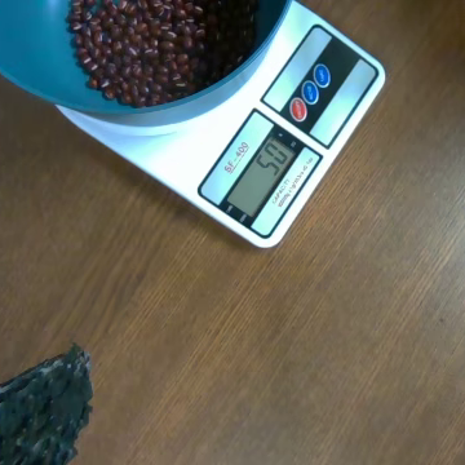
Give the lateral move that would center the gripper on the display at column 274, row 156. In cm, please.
Left: 1.1 cm
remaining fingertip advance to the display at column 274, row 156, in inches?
7.9 in
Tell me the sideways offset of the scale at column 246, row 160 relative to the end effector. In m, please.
Left: 0.029 m
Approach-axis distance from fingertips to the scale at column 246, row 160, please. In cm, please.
19.6 cm
